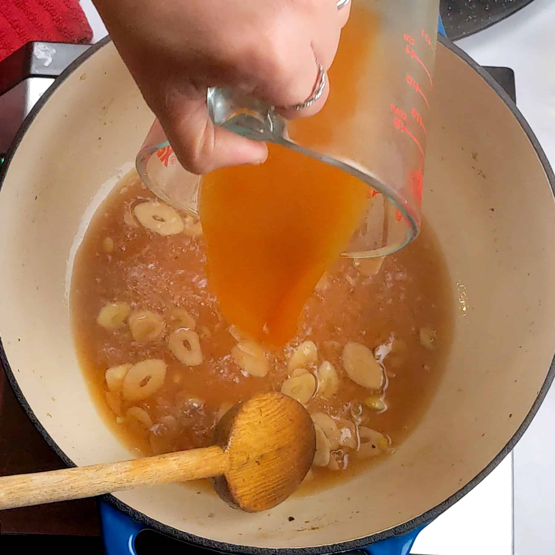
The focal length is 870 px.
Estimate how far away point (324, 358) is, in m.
0.41
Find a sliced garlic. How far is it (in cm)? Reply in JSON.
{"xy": [159, 217], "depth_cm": 42.9}
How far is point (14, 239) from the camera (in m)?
0.37
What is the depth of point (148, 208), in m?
0.43
